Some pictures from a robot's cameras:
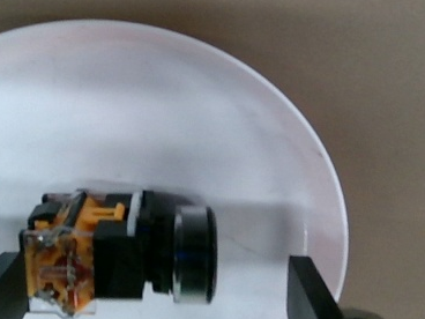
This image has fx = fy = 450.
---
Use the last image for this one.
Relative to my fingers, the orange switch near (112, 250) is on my left.
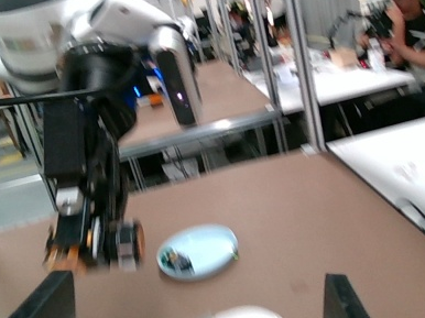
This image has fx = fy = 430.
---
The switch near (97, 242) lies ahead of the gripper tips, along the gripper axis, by 20 cm.
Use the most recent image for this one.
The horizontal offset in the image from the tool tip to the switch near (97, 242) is 11 cm to the left.
